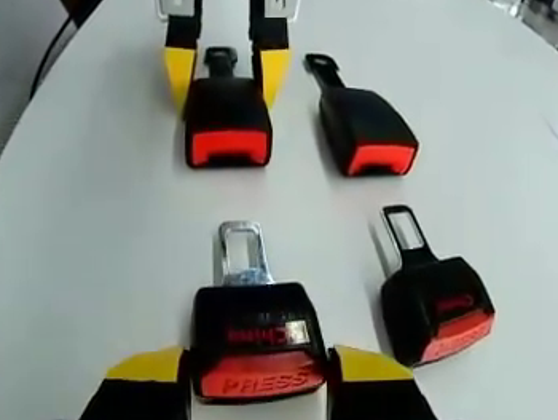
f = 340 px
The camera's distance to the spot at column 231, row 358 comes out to eleven centimetres.
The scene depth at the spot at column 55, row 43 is twenty-eight centimetres.
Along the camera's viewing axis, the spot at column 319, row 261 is eighteen centimetres out.
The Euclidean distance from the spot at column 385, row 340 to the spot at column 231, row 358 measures eight centimetres.
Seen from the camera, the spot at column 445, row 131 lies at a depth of twenty-eight centimetres.
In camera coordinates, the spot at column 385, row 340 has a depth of fifteen centimetres.
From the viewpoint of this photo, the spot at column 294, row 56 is thirty-two centimetres away.
